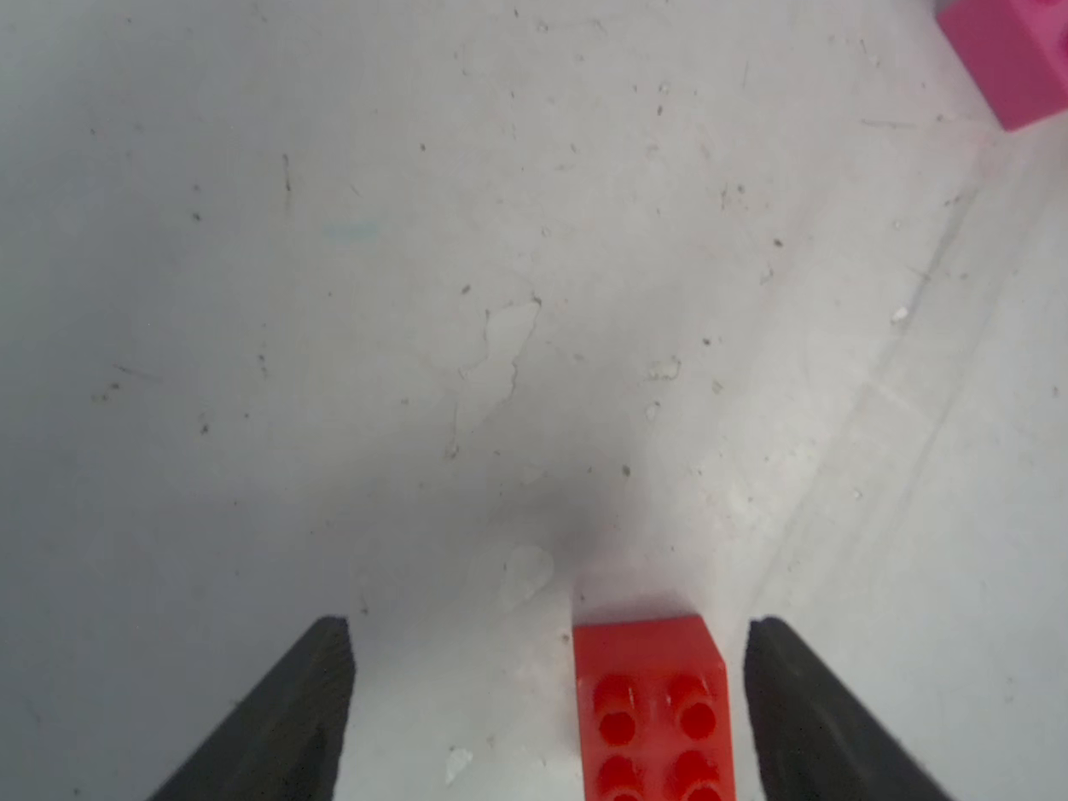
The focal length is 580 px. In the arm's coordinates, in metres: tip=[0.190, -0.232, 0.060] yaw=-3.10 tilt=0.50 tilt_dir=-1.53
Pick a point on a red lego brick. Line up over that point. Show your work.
Red lego brick: at (650, 672)
Spot straight below the gripper: (556, 559)
Gap right in the picture: about 0.019 m
Gap up in the picture: about -0.017 m
Picture right, in the arm's axes = (cos(yaw), sin(yaw)) = (cos(-3.10), sin(-3.10)) = (-0.999, -0.042)
Picture up, in the arm's axes = (-sin(yaw), cos(yaw)) = (0.042, -0.999)
Move = gap right * picture right + gap up * picture up = 0.019 * (-0.999, -0.042) + (-0.017) * (0.042, -0.999) = (-0.020, 0.016) m
Goal = tip + move = (0.190, -0.232) + (-0.020, 0.016) = (0.170, -0.216) m
Length of the move = sqrt((-0.020)^2 + 0.016^2) = 0.026 m
Already lined up (within 0.02 m)? 0.026 >= 0.02, so no
